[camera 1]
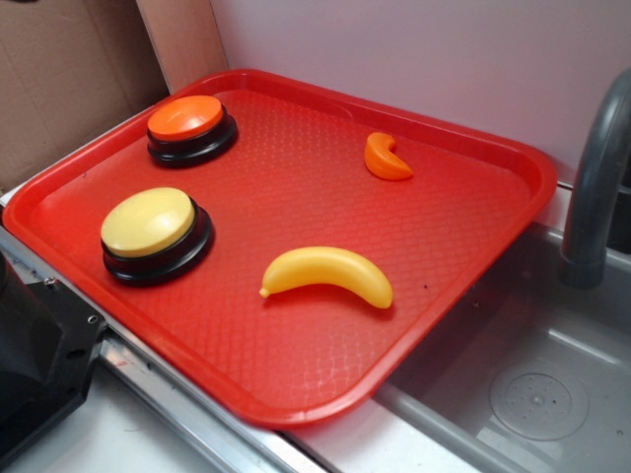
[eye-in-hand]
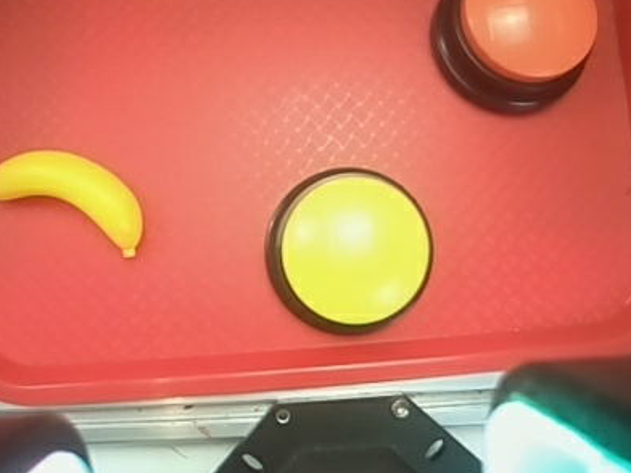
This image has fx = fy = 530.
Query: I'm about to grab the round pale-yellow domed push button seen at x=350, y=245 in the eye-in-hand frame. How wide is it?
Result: Approx. 83 millimetres.
